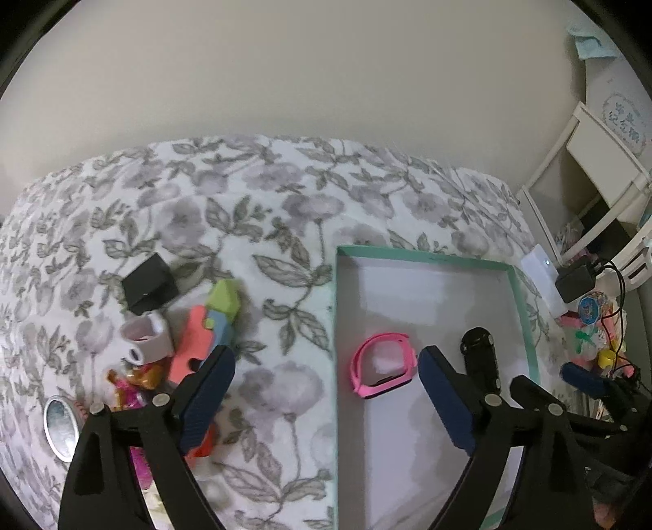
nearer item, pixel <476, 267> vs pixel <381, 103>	pixel <476, 267>
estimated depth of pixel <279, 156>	32 cm
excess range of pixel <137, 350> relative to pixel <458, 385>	6 cm
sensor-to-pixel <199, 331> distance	19 cm
